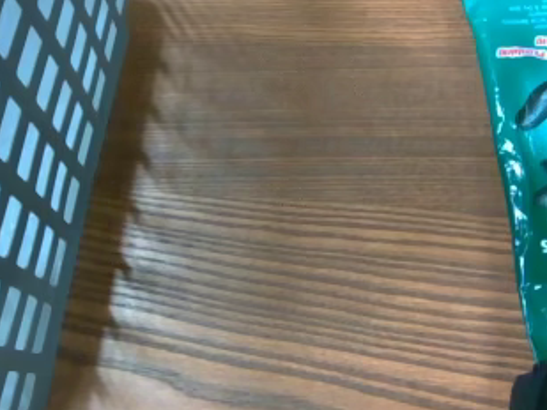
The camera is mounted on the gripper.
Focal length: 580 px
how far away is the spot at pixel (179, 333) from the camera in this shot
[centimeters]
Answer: I'd estimate 35 centimeters.
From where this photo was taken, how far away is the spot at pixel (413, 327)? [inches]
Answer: Looks like 13 inches.
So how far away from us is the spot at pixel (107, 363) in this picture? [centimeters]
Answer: About 35 centimeters from the camera.
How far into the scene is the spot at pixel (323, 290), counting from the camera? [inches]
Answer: About 14 inches from the camera.
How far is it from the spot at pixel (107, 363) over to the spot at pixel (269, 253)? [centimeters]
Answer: Best guess: 12 centimeters.
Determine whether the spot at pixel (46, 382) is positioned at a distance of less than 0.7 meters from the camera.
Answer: Yep.
